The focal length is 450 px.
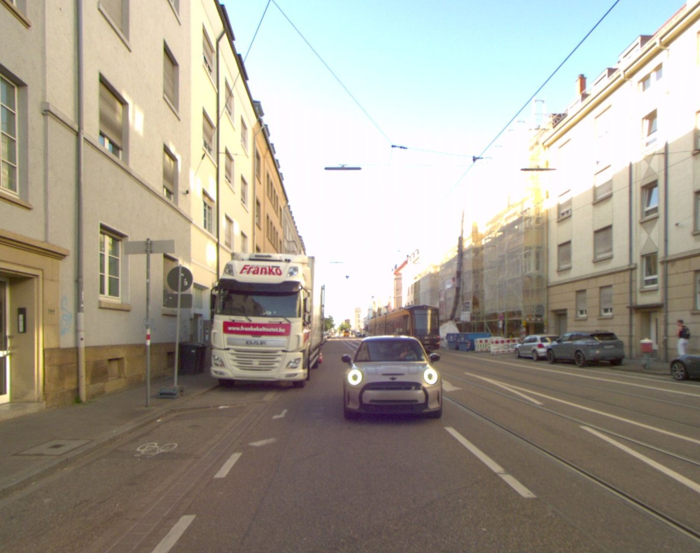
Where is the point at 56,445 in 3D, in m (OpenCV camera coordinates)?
(-4.13, 2.38, 6.16)

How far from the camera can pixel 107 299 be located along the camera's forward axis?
1092 cm

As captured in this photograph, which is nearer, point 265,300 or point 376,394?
point 376,394

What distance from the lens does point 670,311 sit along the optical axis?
64.5 ft

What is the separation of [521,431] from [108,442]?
20.8ft

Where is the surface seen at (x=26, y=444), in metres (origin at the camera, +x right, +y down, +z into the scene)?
(-4.51, 2.35, 6.11)

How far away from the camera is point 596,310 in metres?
25.3

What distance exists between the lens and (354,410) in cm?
714

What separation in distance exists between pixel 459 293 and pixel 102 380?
38888mm

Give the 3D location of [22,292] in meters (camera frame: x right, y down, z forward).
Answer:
(-5.64, 0.31, 7.90)

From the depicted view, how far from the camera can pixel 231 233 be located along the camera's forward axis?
24045 mm

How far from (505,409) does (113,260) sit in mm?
10007

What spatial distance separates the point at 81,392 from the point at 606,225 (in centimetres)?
2569

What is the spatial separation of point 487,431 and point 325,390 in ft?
20.9

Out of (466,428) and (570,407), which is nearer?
(466,428)

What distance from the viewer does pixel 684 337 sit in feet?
58.9

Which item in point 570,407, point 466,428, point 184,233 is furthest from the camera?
point 184,233

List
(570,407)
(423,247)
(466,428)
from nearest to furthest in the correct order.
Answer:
(466,428) → (570,407) → (423,247)

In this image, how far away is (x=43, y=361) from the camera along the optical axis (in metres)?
8.01

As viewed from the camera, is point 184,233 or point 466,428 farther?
point 184,233

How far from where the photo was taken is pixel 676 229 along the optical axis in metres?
19.8

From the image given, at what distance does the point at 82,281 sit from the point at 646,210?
2370 centimetres

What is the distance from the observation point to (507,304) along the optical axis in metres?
33.8
